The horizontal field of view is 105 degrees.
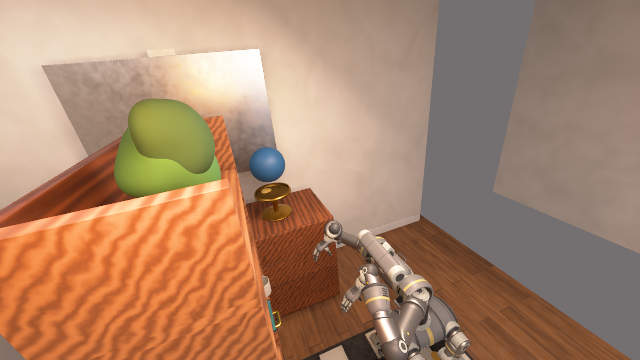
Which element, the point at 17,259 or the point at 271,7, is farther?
the point at 271,7

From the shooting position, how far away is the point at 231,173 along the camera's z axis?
1.421 meters

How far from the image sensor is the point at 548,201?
3.343 meters

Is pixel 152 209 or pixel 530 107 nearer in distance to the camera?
pixel 152 209

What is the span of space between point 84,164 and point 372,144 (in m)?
2.468

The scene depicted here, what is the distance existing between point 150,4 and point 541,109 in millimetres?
4315

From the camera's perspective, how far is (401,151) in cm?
298.8

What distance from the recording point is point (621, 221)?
107.16 inches

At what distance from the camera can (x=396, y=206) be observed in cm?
329.8

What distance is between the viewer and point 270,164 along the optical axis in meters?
1.936

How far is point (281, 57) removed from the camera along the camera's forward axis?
2.141 meters

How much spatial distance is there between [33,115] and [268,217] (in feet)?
5.888

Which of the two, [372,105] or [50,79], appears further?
[372,105]

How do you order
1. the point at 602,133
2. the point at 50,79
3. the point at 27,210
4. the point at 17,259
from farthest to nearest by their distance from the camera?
the point at 602,133, the point at 50,79, the point at 27,210, the point at 17,259

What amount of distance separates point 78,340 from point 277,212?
68.51 inches

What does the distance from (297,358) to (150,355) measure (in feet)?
5.922

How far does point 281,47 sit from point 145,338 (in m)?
2.163

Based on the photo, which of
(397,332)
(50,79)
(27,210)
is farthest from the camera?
(50,79)

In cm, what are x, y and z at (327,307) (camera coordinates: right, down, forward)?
(7.4, 125.3, 241.6)

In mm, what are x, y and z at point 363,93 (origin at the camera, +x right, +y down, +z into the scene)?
(449, -892, 2536)

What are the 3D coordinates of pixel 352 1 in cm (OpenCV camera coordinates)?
(28.8, -158.3, 218.0)

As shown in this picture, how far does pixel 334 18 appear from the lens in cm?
217.8

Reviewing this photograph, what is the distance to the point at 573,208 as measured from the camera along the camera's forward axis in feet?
10.174
